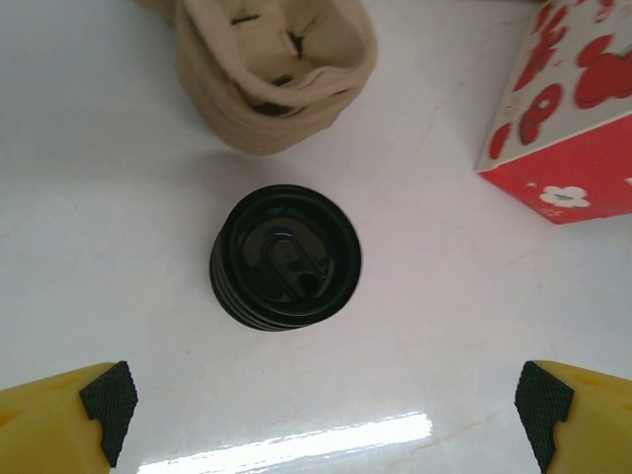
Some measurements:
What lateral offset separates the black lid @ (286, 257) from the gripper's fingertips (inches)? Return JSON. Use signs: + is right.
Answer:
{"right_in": -0.9}
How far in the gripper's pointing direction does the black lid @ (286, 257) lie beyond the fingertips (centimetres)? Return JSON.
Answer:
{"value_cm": 15.5}
